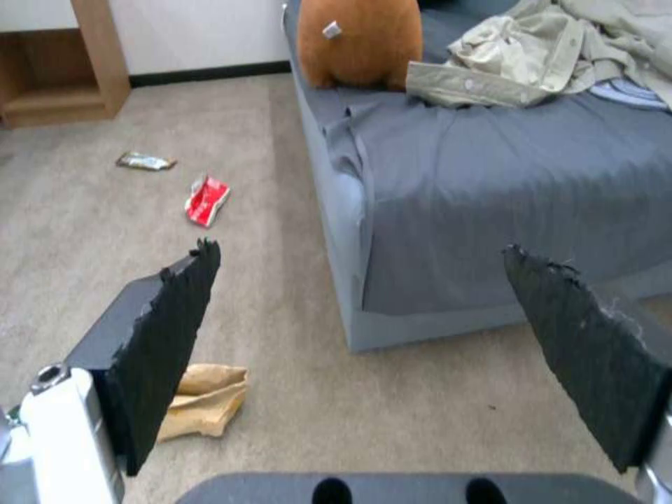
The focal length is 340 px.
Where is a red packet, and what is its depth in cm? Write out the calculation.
Location: (208, 197)
Edges: (194, 222), (215, 179)
Size in the image = √((215 - 194)² + (222 - 179)²) = 48 px
True size ≈ 14.6 cm
Distance = focal length × true size / size in the image = 340 × 14.6 / 48 = 103.4 cm
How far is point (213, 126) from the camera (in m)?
1.42
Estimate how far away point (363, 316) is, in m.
0.65
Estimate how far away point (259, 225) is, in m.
0.99
